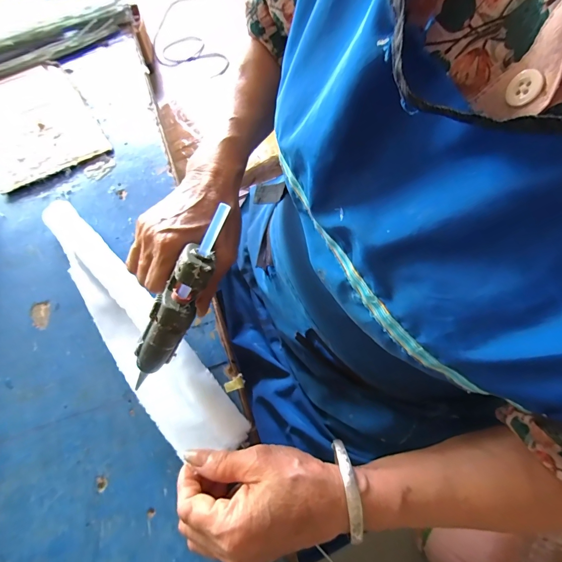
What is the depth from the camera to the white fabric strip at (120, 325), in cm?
30.8
